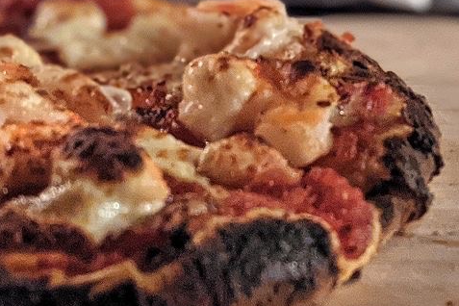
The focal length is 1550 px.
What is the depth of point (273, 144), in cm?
38.1
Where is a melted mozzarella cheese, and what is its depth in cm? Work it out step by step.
Location: (258, 107)
Edge pixels: (181, 84), (331, 129)
Apparent size = sqrt((331 - 181)**2 + (129 - 84)**2) = 157 px
True size ~ 4.0 cm
Depth = focal length * true size / apparent size = 1550 * 4.0 / 157 = 39.5 cm
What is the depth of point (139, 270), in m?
0.343
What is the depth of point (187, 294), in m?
0.341
